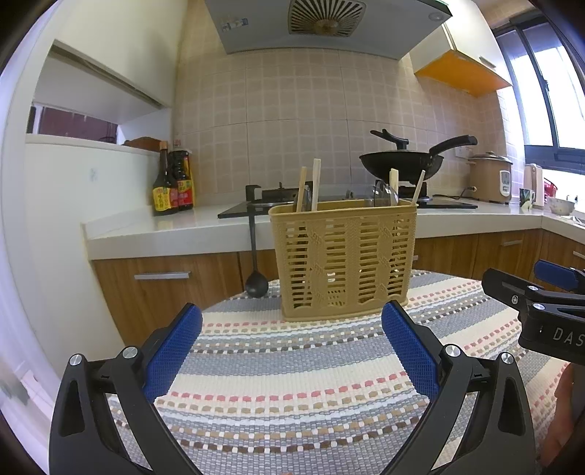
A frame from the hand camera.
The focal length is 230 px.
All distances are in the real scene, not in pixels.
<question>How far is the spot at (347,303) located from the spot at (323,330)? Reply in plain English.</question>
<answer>4.8cm</answer>
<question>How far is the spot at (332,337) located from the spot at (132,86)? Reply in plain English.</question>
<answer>93.6cm</answer>
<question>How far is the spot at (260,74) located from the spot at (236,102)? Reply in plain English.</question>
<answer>17.8cm</answer>
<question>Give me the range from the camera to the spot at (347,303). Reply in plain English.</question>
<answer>27.7cm or so.</answer>
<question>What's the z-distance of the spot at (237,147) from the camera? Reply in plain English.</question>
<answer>Roughly 89.5cm from the viewpoint.</answer>
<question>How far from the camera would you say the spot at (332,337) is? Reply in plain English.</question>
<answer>24.8cm or so.</answer>
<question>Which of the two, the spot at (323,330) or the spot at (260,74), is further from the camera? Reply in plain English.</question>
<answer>It would be the spot at (260,74).</answer>
